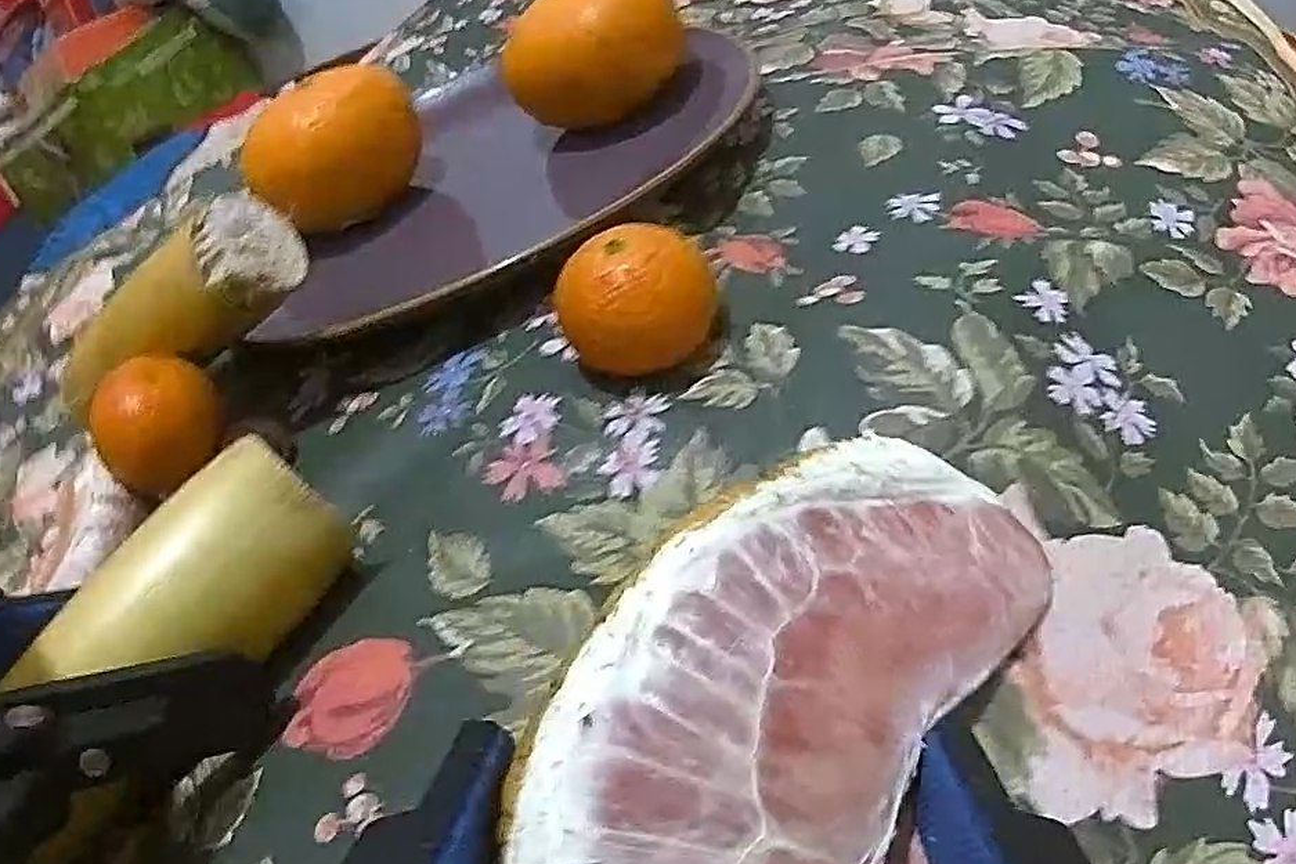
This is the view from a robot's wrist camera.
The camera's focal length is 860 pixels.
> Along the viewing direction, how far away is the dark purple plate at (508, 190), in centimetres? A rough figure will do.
26
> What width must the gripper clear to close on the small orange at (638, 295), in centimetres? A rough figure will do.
3
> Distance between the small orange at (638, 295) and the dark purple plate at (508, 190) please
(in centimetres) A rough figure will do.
13
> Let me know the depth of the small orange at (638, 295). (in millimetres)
163
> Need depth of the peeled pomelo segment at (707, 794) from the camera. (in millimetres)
100
